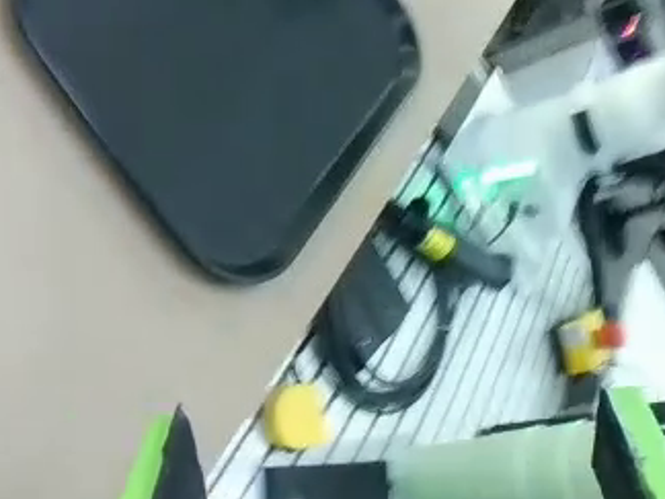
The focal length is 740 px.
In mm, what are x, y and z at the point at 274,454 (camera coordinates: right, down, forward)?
(-53, 182, 644)

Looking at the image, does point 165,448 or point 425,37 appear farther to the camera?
point 425,37

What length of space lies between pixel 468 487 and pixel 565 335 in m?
0.420

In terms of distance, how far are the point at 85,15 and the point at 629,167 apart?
2.568 feet

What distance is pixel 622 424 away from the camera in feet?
0.377

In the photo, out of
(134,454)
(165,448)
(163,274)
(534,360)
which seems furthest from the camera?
(534,360)

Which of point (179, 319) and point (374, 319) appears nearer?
point (179, 319)

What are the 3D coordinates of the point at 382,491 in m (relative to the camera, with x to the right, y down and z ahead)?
(0.046, 0.240, 0.711)

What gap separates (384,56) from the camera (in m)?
0.631

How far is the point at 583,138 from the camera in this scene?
2.865 ft

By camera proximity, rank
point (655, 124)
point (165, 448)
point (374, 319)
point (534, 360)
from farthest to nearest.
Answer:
point (534, 360) > point (655, 124) > point (374, 319) > point (165, 448)

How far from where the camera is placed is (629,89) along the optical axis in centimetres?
83.7

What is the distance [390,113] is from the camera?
23.77 inches

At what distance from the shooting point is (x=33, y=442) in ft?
1.156

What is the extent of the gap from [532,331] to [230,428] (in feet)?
2.173

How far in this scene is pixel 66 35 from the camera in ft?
1.331

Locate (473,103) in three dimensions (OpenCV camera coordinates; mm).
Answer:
(191, -198, 989)

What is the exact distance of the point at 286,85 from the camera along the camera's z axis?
1.753 ft

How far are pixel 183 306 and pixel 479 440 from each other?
14.79 inches

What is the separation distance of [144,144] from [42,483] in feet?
0.670

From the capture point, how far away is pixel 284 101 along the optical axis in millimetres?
531

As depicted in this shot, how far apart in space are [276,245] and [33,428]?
0.206 meters

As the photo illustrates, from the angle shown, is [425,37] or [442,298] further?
[442,298]
